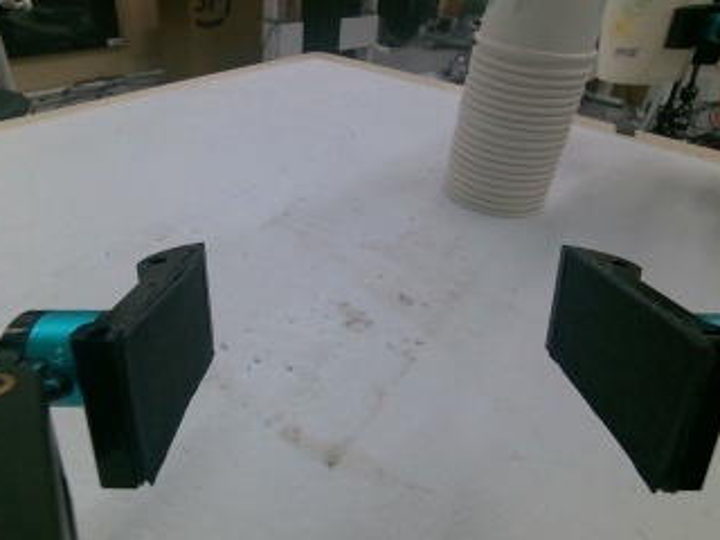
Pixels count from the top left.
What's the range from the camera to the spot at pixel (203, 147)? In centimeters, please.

37.6 cm

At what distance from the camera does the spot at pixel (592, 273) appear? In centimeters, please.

9.6 cm

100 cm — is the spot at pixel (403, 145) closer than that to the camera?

Yes

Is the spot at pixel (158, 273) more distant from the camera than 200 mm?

No

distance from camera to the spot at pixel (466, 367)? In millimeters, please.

214 mm

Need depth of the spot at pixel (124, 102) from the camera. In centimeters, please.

44.1 cm

